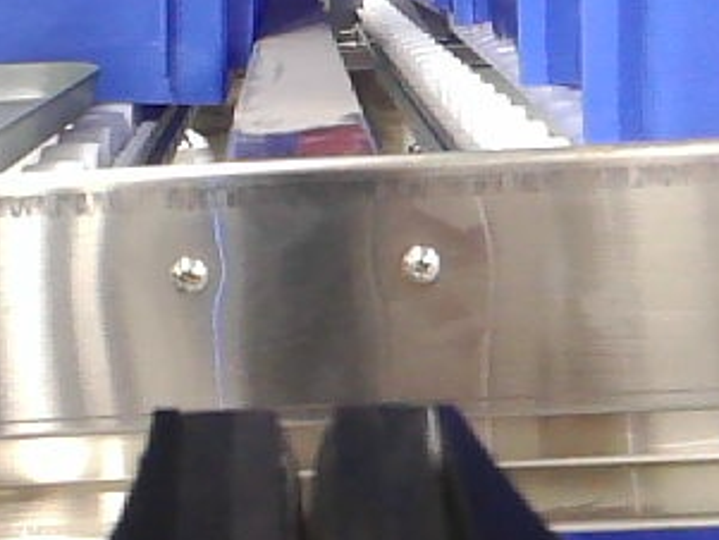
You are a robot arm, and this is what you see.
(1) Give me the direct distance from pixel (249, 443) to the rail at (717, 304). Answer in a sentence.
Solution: The segment joining pixel (249, 443) and the rail at (717, 304) has a length of 20.1 centimeters.
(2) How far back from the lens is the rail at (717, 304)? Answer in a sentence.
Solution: Relative to the camera, the rail at (717, 304) sits at a depth of 28.4 centimeters.
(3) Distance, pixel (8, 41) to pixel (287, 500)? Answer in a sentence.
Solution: Pixel (8, 41) and pixel (287, 500) sit about 47.0 centimeters from each other.
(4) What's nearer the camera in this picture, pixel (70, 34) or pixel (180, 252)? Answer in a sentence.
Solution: Of the two, pixel (70, 34) and pixel (180, 252), the one nearest the camera is pixel (180, 252).
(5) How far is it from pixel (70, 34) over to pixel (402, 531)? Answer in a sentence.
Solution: The actual distance between pixel (70, 34) and pixel (402, 531) is close to 47.4 centimeters.
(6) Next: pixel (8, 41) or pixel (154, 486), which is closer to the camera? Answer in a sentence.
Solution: Of pixel (8, 41) and pixel (154, 486), the lower depth value goes to pixel (154, 486).
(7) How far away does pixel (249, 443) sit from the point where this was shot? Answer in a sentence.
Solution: The estimated depth of pixel (249, 443) from the camera is 10.6 centimeters.
